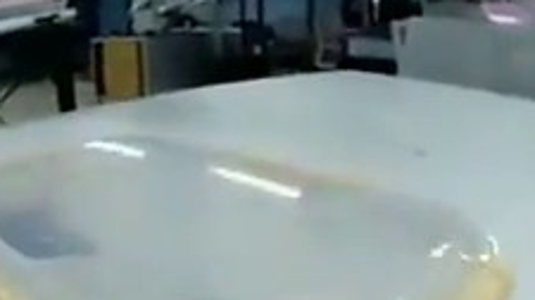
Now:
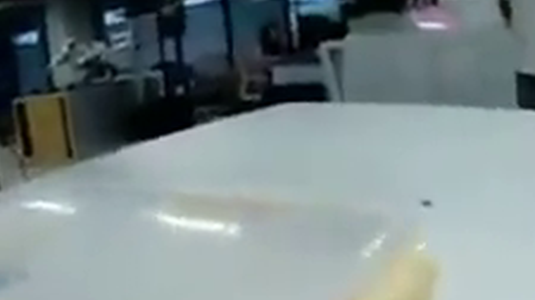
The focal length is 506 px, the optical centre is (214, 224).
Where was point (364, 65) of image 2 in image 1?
[431, 47]
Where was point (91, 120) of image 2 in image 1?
[166, 66]
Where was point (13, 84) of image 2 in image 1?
[94, 23]
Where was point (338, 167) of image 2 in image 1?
[366, 123]
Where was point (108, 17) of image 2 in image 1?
out of view
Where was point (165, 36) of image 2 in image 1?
out of view
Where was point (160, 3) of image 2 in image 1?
out of view
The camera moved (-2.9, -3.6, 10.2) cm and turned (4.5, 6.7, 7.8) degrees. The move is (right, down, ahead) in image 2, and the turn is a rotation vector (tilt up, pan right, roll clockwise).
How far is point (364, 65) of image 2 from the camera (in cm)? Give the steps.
Match in image 1: (431, 47)
Lens distortion: too large to triangulate
Depth by eye: about 124.6 cm
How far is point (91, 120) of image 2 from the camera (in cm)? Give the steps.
Match in image 1: (166, 66)
Lens distortion: too large to triangulate
Depth by eye: about 496.4 cm
